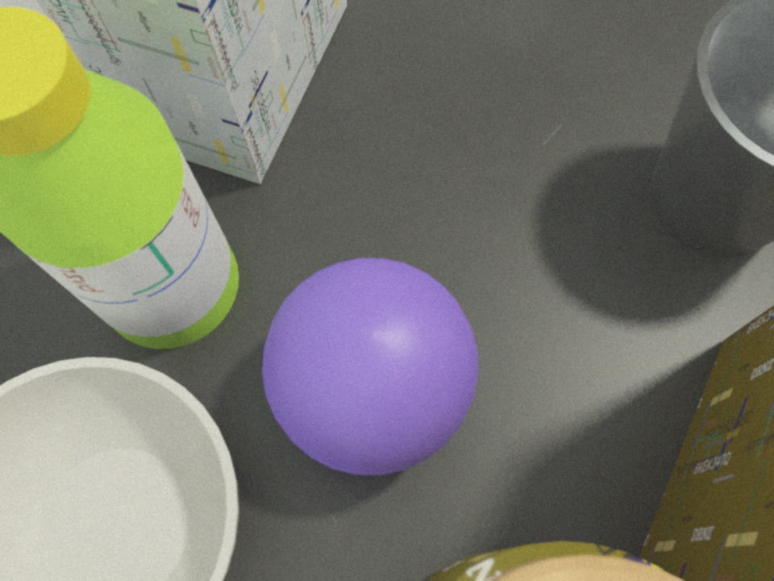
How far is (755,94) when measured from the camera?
0.262m

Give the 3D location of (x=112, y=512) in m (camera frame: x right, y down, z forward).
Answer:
(-0.091, 0.074, 0.239)

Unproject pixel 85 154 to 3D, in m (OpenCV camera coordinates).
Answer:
(-0.071, -0.032, 0.169)

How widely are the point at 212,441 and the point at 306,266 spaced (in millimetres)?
80

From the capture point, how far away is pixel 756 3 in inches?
8.92

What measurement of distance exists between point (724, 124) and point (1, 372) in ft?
0.834

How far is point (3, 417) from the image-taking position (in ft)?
0.740

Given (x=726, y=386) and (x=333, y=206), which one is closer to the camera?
(x=726, y=386)

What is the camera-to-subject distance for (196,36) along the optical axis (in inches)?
8.25

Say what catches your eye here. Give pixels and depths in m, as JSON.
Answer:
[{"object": "ball", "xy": [370, 366], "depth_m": 0.193}]

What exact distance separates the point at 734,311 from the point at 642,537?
0.296 ft

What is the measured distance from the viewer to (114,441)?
0.245 meters

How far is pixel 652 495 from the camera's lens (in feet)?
0.797

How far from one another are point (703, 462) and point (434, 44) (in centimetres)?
19.8

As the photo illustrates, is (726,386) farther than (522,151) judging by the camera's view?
No

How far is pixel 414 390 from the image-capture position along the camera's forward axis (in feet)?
0.641

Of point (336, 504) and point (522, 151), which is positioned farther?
point (522, 151)

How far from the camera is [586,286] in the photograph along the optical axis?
0.270 m
